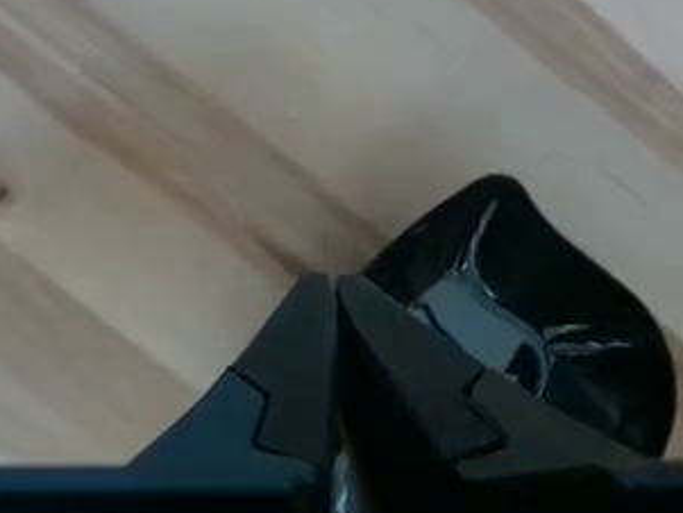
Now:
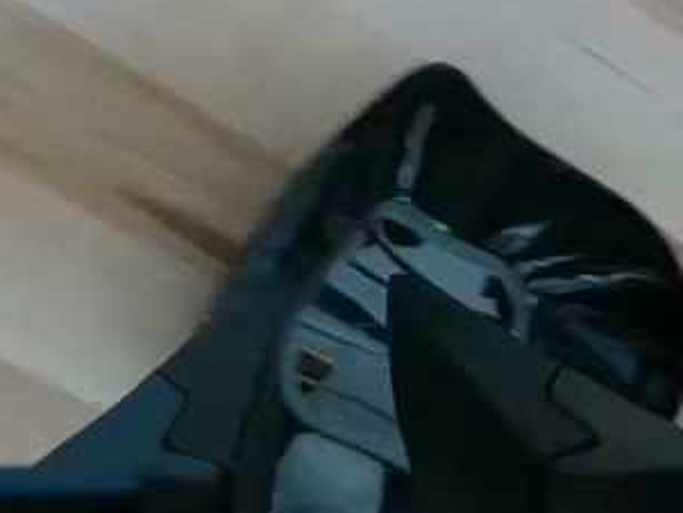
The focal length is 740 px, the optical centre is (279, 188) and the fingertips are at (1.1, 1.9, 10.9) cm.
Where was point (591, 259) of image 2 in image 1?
[596, 330]
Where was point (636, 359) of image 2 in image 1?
[620, 407]
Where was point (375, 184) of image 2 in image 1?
[444, 256]
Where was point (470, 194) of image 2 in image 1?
[516, 272]
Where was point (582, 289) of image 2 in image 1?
[588, 353]
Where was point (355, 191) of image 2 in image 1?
[428, 260]
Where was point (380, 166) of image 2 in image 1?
[449, 243]
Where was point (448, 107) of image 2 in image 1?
[504, 205]
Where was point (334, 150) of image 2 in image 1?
[417, 228]
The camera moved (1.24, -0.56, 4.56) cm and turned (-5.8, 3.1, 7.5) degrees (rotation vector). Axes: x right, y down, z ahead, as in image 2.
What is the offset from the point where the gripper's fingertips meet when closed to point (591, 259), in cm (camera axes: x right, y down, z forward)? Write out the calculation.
Same point in image 1: (596, 330)
Lens distortion: small
Corrected for the turn = (596, 330) rotated by (5.8, -3.1, -7.5) degrees = (557, 213)
Shift in y = 213 - 259 = -46 px
Pixels from centre = 213 - 188 = 25 px
Depth = (focal length · move down - pixels from centre · move ahead) / shift = (740 · (-0.56) - 25 · 4.56) / (-46) = (-414.4 - 114) / (-46) = -528.4 / (-46) = 11.5 cm
Right of the camera = (x - centre x) · depth / focal length = (591 - 279) · 11.5 / 740 = 4.8 cm
Down from the camera = (y - centre y) · depth / focal length = (259 - 188) · 11.5 / 740 = 1.1 cm
Offset = (right, down, depth) - fingertips = (4.8, 1.1, 11.5) - (1.1, 1.9, 10.9) = (3.7, -0.8, 0.6) cm
Is that point where the fingertips would close? maybe
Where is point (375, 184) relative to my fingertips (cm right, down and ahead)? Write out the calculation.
Same point in image 1: (444, 256)
Lens distortion: small
Corrected for the turn = (444, 256) rotated by (5.8, -3.1, -7.5) degrees = (405, 162)
Shift in x = 405 - 375 = 30 px
Pixels from centre = 405 - 279 = 126 px
Depth = (focal length · move right - pixels from centre · move ahead) / shift = (740 · 1.24 - 126 · 4.56) / 30 = (917.6 - 574.56) / 30 = 343.04 / 30 = 11.4 cm
Right of the camera = (x - centre x) · depth / focal length = (375 - 279) · 11.4 / 740 = 1.5 cm
Down from the camera = (y - centre y) · depth / focal length = (184 - 188) · 11.4 / 740 = -0.1 cm
Offset = (right, down, depth) - fingertips = (1.5, -0.1, 11.4) - (1.1, 1.9, 10.9) = (0.4, -2.0, 0.5) cm
Is that point where the fingertips would close? maybe
